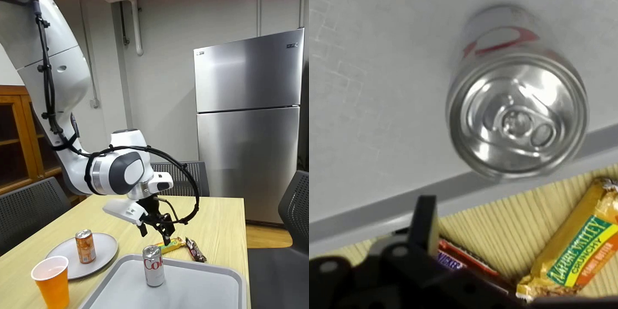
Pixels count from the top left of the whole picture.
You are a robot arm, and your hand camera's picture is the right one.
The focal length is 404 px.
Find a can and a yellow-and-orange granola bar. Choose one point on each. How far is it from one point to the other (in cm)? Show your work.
Can: at (516, 119), depth ≈ 15.4 cm
Yellow-and-orange granola bar: at (586, 240), depth ≈ 29.0 cm
Gap across the image ≈ 9.7 cm
Depth gap = 29.0 - 15.4 = 13.6 cm
Total distance = √(gap across the image² + depth gap²) = √(9.7² + 13.6²) = 16.7 cm
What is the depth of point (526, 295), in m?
0.33
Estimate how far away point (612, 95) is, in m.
0.26
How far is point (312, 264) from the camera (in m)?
0.11
